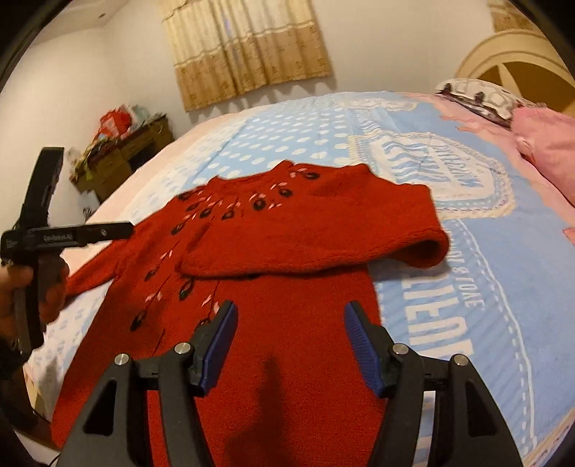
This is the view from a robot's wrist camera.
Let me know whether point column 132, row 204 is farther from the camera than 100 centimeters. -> no
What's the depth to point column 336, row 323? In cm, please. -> 14.8
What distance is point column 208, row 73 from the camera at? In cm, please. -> 153.0
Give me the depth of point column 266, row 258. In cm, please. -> 20.6
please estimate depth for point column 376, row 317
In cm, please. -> 14.4
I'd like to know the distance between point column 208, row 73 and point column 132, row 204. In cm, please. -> 189.6
